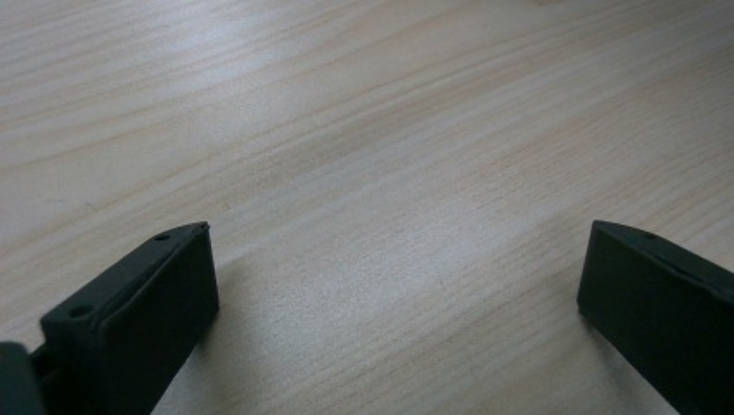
[request] what depth is the surface at (68,232) at
Answer in a sentence.
[reply] From the lens, the surface at (68,232) is about 12.0 centimetres away.
[request] Give me the range from the camera to the surface at (30,215). Answer in a sentence.
[reply] Judging by eye, the surface at (30,215) is 12.1 centimetres from the camera.
[request] So which is further, the surface at (270,389) or the surface at (511,236)? Answer in a sentence.
[reply] For the surface at (270,389) versus the surface at (511,236), the deeper object is the surface at (511,236).
[request] Depth of the surface at (71,102) from the viewer? Answer in a sentence.
[reply] The surface at (71,102) appears at a camera distance of 14.4 centimetres.
[request] How far does the surface at (400,301) sit from the surface at (68,232)? Answer in a sentence.
[reply] The distance of the surface at (68,232) from the surface at (400,301) is about 10.8 centimetres.
[request] Would you say the surface at (400,301) is behind the surface at (4,139), depth-wise, from the camera's view? Answer yes or no.
[reply] no
[request] Determine the distance from the surface at (511,236) to the surface at (30,215). Answer in a sentence.
[reply] The 3D distance between the surface at (511,236) and the surface at (30,215) comes to 15.6 centimetres.
[request] Estimate, in the real 3D scene, the distance from the surface at (71,102) to the surface at (4,139). Answer in a sentence.
[reply] Measured point to point, the surface at (71,102) and the surface at (4,139) are 2.5 centimetres apart.
